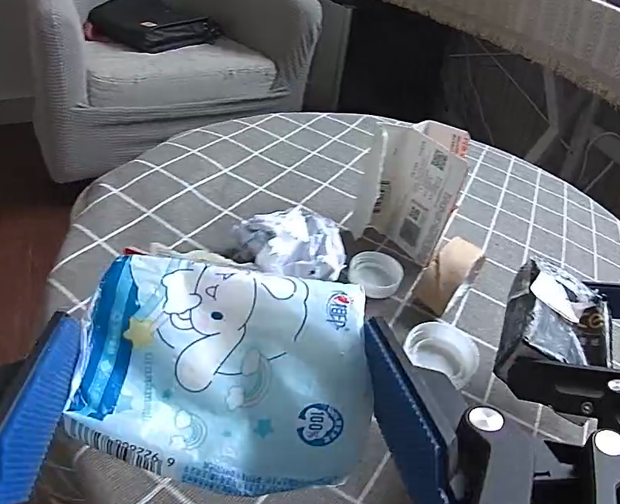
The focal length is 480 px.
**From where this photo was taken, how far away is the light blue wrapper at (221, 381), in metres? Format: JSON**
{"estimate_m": 0.112}

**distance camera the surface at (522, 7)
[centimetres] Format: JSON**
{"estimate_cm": 91.7}

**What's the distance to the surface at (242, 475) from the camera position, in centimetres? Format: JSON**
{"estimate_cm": 9.8}

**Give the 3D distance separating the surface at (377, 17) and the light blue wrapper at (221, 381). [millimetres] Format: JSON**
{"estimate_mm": 1640}

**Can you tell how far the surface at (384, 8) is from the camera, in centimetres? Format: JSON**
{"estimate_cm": 148.9}

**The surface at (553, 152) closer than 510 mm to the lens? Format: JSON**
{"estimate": false}

